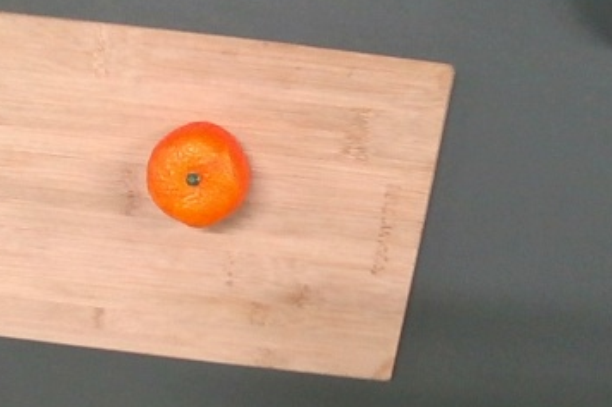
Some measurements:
**Real-world size check: the wooden cutting board at (294, 284) or the orange at (198, 170), which is smaller? Format: JSON**
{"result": "orange"}

**Which way across the photo must the orange at (198, 170) be dragged so that it reaches the wooden cutting board at (294, 284)? Answer right or left. Format: JSON**
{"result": "right"}

**If the orange at (198, 170) were slid to the wooden cutting board at (294, 284), which way would it move in the image, down or up? Format: JSON**
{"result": "down"}

